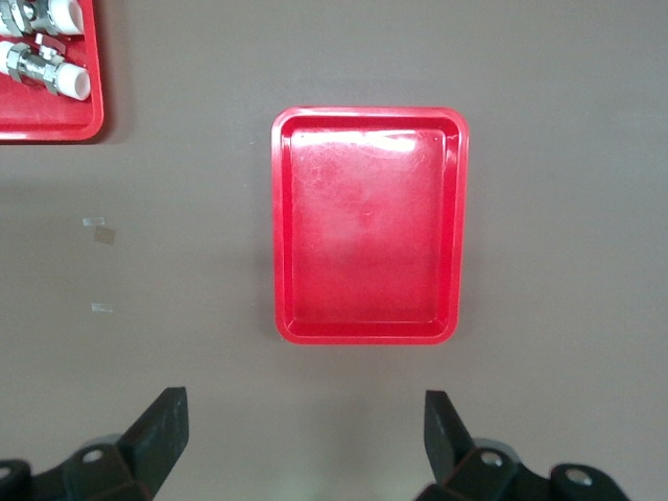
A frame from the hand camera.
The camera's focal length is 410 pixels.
Relative to the camera, the point at (641,433) sits at a depth of 64.9 centimetres.
Measured from the camera, the point at (484,364) is 62.7 centimetres away.
Between the point at (166,80) and the point at (187,469), the one more in the foreground is the point at (166,80).
The point at (588,71) lies at a distance from the point at (265,233) of about 50.1 centimetres.
Measured from the camera, the point at (331,180) is 57.4 centimetres away.
The segment joining the point at (484,364) and the point at (187,469) has a length of 51.2 centimetres.
